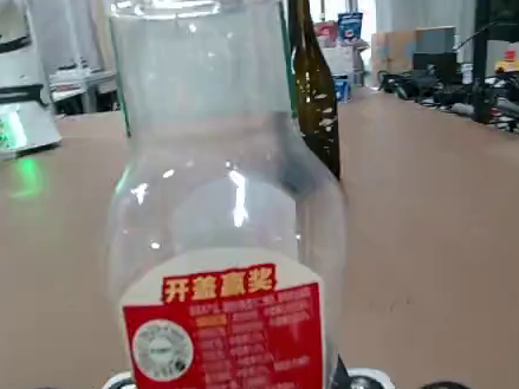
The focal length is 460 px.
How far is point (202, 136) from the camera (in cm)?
9.8
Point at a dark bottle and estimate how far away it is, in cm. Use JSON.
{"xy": [313, 80], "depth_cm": 59.7}
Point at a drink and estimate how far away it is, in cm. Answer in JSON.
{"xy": [227, 226], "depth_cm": 9.3}
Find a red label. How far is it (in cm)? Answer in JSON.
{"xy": [227, 355], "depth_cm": 9.2}
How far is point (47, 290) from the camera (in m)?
0.41
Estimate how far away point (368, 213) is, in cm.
52.8
